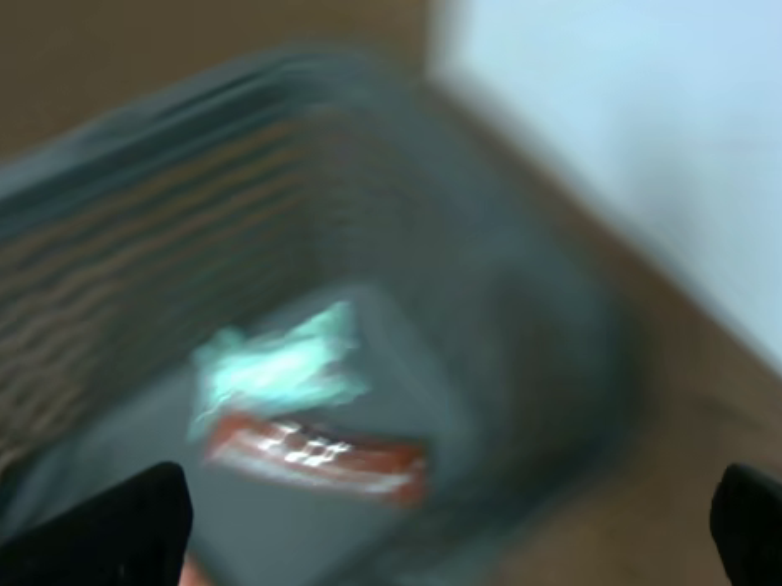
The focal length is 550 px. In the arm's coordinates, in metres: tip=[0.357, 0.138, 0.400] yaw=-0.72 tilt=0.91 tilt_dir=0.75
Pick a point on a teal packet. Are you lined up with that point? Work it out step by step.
Teal packet: at (268, 375)
Spot straight below the gripper: (389, 545)
Offset right in the image ≈ -0.112 m
Offset up in the image ≈ 0.133 m
Image right, in the arm's axes = (cos(yaw), sin(yaw)) = (cos(-0.72), sin(-0.72)) = (0.752, -0.659)
Image up, in the arm's axes = (-sin(yaw), cos(yaw)) = (0.659, 0.752)
Move = offset right × image right + offset up × image up = -0.112 × (0.752, -0.659) + 0.133 × (0.659, 0.752) = (0.003, 0.174) m
Goal = tip + move = (0.357, 0.138) + (0.003, 0.174) = (0.360, 0.312) m
Distance to move = √(0.003² + 0.174²) = 0.174 m
Lined up (within 0.02 m)? 0.174 ≥ 0.02, so no
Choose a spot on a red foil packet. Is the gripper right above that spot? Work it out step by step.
Red foil packet: at (280, 451)
Spot straight below the gripper: (389, 545)
Offset right in the image ≈ -0.096 m
Offset up in the image ≈ 0.073 m
Image right, in the arm's axes = (cos(yaw), sin(yaw)) = (cos(-0.72), sin(-0.72)) = (0.752, -0.659)
Image up, in the arm's axes = (-sin(yaw), cos(yaw)) = (0.659, 0.752)
Move = offset right × image right + offset up × image up = -0.096 × (0.752, -0.659) + 0.073 × (0.659, 0.752) = (-0.024, 0.118) m
Goal = tip + move = (0.357, 0.138) + (-0.024, 0.118) = (0.333, 0.256) m
Distance to move = √((-0.024)² + 0.118²) = 0.120 m
Lined up (within 0.02 m)? 0.120 ≥ 0.02, so no
